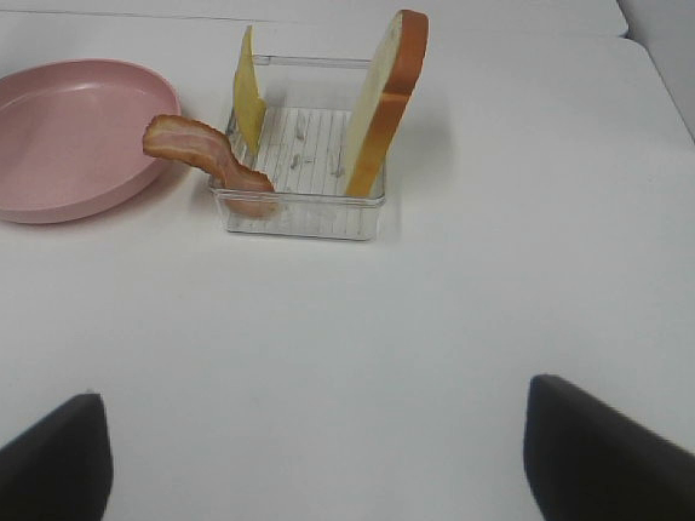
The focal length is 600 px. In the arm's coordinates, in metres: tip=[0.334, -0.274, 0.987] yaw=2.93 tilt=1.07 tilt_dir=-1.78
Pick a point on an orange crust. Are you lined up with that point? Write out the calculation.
Orange crust: pixel (406, 72)
Where the gripper would land, going straight down: below the picture
Gap right in the picture ≈ 0.072 m
Gap up in the picture ≈ 0.307 m
Picture right, in the arm's axes = (cos(yaw), sin(yaw)) = (cos(2.93), sin(2.93)) = (-0.978, 0.210)
Picture up, in the arm's axes = (-sin(yaw), cos(yaw)) = (-0.210, -0.978)
Move = gap right · picture right + gap up · picture up = 0.072 · (-0.978, 0.210) + 0.307 · (-0.210, -0.978) = (-0.135, -0.285) m
Goal = tip + move = (0.334, -0.274) + (-0.135, -0.285) = (0.199, -0.559) m
Length of the move = √((-0.135)² + (-0.285)²) = 0.315 m
Lined up (within 0.02 m)? 0.315 ≥ 0.02, so no
